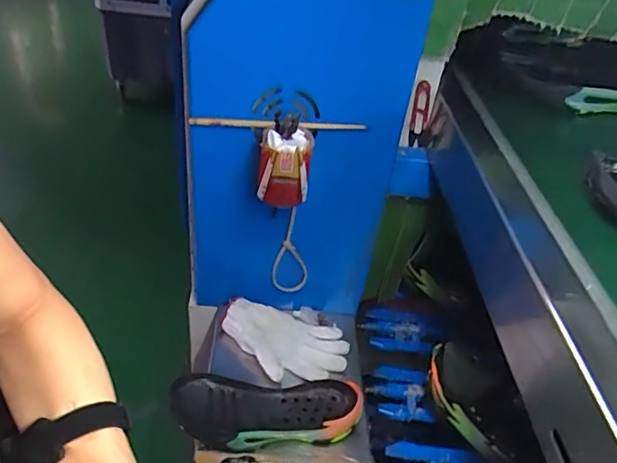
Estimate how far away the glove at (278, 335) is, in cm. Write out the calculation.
Edges: (221, 328), (346, 367)
Real size ≈ 20.7 cm
Size in pixels = √((346 - 221)² + (367 - 328)²) = 131 px
Focal length ≈ 530 px
Depth = focal length · real size / size in pixels = 530 · 20.7 / 131 = 83.7 cm
